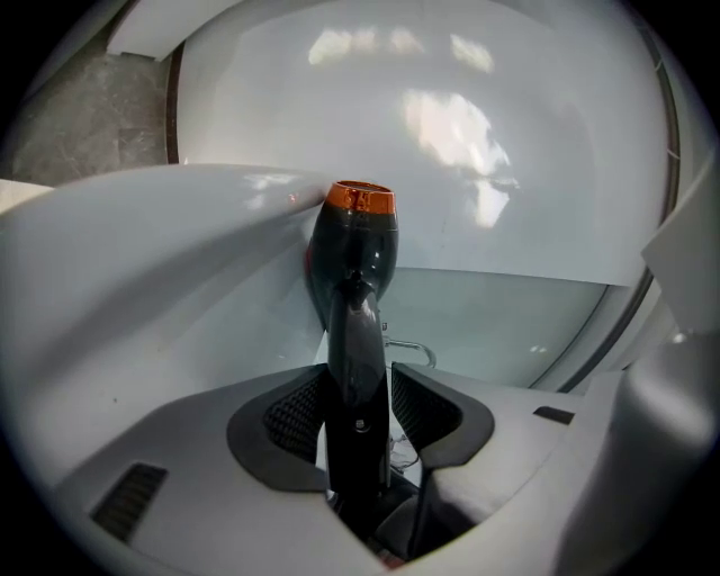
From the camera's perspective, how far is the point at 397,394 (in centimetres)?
9.9

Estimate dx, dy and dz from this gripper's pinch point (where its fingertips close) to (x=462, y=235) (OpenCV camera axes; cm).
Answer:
(29.4, -20.1, 34.0)

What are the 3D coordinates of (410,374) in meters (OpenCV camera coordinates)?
(0.029, 0.052, 0.091)

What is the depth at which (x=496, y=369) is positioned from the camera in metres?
1.027

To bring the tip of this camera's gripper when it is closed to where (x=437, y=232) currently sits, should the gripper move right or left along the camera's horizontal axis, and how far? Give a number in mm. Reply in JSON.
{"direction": "right", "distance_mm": 212}

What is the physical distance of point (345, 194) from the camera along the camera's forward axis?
0.126m

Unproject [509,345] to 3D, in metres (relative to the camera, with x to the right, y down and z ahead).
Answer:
(0.996, 0.410, 0.895)

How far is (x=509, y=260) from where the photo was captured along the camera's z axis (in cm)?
46.3

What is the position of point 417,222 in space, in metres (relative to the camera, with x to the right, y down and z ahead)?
(0.160, -0.179, 0.450)

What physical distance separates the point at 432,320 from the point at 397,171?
0.727m

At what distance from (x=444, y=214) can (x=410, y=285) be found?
391mm

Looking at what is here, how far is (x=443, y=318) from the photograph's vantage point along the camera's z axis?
2.762ft

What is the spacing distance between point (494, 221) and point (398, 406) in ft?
1.835

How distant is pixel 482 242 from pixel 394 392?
535 mm

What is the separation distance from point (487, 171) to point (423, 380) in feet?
1.808

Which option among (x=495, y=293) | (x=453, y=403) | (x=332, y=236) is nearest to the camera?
(x=453, y=403)

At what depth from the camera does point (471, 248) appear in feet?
1.521

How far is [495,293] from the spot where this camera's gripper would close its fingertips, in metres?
0.916

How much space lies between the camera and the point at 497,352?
93.3 centimetres

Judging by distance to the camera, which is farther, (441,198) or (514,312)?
(514,312)

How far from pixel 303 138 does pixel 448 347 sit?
1190 millimetres

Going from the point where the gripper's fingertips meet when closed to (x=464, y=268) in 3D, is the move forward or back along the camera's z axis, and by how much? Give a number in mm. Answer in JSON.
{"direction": "forward", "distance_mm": 390}

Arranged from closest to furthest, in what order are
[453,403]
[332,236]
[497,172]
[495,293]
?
[453,403] → [332,236] → [497,172] → [495,293]

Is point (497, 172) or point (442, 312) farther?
point (442, 312)

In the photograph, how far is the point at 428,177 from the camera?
1.269ft

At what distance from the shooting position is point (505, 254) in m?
0.456
